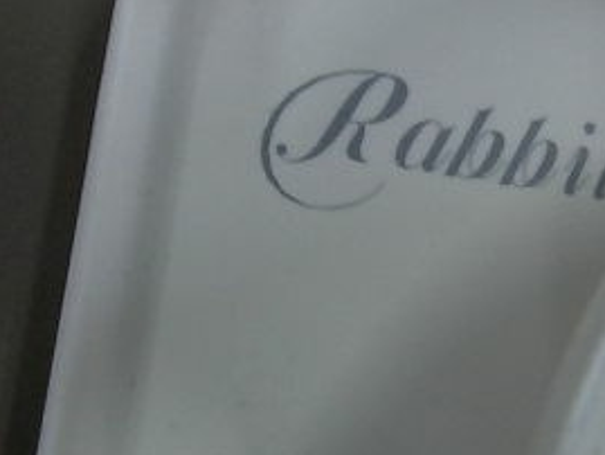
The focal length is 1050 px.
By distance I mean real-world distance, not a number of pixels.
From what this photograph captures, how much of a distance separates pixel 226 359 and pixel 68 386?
0.027 metres

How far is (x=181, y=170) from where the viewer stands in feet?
0.646

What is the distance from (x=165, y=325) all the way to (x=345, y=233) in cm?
3.7

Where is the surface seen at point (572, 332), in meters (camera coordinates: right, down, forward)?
(0.055, 0.022, 0.213)

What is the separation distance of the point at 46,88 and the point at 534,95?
0.095 m

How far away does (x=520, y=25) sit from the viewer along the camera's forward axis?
0.209m

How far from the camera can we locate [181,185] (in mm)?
197

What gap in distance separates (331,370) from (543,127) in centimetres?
6.5

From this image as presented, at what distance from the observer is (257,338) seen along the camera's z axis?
7.85 inches

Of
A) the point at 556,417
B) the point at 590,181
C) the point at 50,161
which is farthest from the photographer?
the point at 590,181

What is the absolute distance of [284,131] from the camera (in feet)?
0.657

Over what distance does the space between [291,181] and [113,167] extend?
0.033 meters

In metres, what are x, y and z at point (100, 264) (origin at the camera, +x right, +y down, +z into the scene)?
(-0.036, 0.006, 0.193)

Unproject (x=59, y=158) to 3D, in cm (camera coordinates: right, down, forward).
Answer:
(-4.3, -1.3, 19.3)

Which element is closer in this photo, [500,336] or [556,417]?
[556,417]

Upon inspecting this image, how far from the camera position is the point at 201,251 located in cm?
19.7

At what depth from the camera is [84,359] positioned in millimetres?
193

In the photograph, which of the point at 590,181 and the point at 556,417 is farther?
the point at 590,181

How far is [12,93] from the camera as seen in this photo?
191mm

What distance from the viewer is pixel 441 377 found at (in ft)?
0.678

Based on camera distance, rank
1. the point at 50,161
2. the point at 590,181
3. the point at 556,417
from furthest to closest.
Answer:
the point at 590,181 → the point at 50,161 → the point at 556,417

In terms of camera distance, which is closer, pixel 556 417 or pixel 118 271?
pixel 556 417

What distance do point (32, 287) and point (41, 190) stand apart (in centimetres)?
1.7
